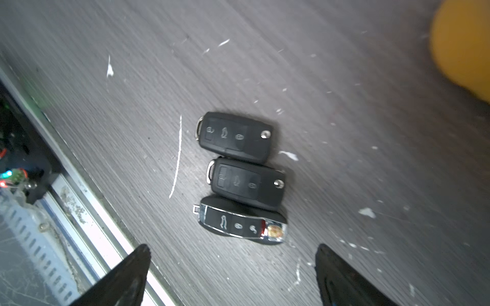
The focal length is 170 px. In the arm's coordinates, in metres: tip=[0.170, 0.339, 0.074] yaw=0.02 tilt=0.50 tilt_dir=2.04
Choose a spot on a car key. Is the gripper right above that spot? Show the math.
Car key: pixel (227, 218)
Spot straight below the gripper: (251, 220)
Offset right in the picture ≈ -0.019 m
Offset up in the picture ≈ 0.001 m
Picture right, in the arm's axes = (cos(yaw), sin(yaw)) = (cos(0.02), sin(0.02)) = (1.000, 0.020)
Picture up, in the arm's axes = (-sin(yaw), cos(yaw)) = (-0.020, 1.000)
Move = offset right × picture right + offset up × picture up = -0.019 × (1.000, 0.020) + 0.001 × (-0.020, 1.000) = (-0.019, 0.001) m
New position = tip + move = (0.170, 0.339) + (-0.019, 0.001) = (0.151, 0.340) m
Distance to move = √((-0.019)² + 0.001²) = 0.019 m
Lined up (within 0.02 m)? 0.019 < 0.02, so yes
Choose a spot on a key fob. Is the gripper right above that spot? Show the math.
Key fob: pixel (233, 136)
Spot straight below the gripper: (251, 220)
Offset right in the picture ≈ -0.015 m
Offset up in the picture ≈ 0.063 m
Picture right, in the arm's axes = (cos(yaw), sin(yaw)) = (cos(0.02), sin(0.02)) = (1.000, 0.020)
Picture up, in the arm's axes = (-sin(yaw), cos(yaw)) = (-0.020, 1.000)
Move = offset right × picture right + offset up × picture up = -0.015 × (1.000, 0.020) + 0.063 × (-0.020, 1.000) = (-0.016, 0.063) m
New position = tip + move = (0.170, 0.339) + (-0.016, 0.063) = (0.154, 0.402) m
Distance to move = √((-0.016)² + 0.063²) = 0.065 m
Lined up (within 0.02 m)? 0.065 ≥ 0.02, so no
